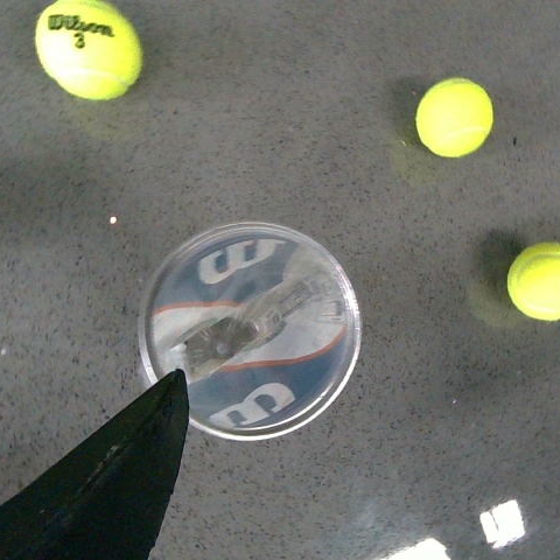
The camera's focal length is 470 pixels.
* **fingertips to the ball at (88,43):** 34 cm
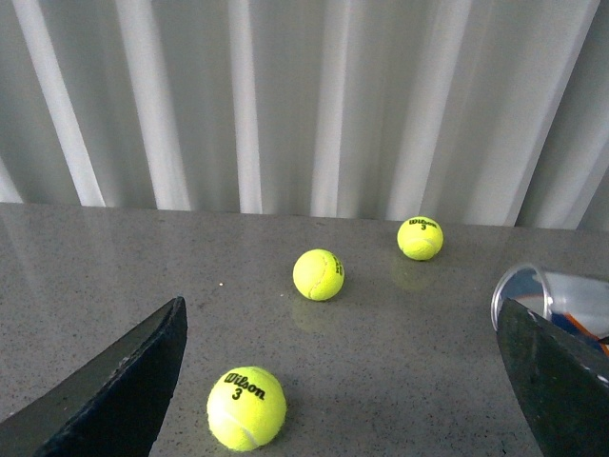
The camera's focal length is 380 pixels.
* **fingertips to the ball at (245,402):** 24 cm
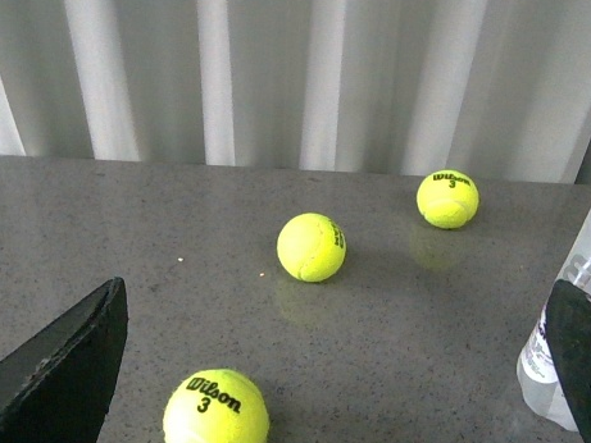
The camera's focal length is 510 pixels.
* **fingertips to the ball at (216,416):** 25 cm
